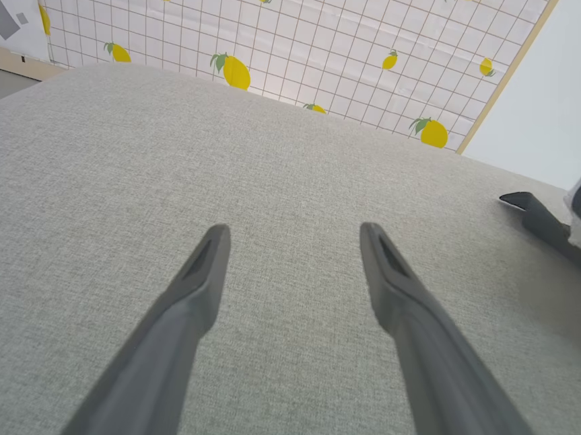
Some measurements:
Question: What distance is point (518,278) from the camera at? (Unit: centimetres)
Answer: 25.7cm.

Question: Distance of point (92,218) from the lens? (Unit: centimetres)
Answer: 20.2cm.

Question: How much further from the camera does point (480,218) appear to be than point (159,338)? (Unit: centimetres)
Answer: 24.4cm.

